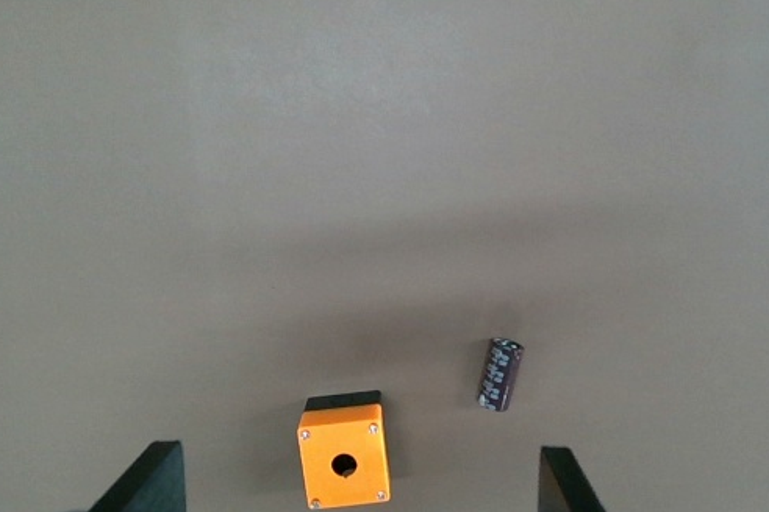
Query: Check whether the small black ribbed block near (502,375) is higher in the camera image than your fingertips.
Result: Yep.
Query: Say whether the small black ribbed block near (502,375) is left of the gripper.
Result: Nope
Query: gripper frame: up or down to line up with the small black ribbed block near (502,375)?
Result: It's down.
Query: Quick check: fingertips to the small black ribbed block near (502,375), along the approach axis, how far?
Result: 14.8 inches or so.
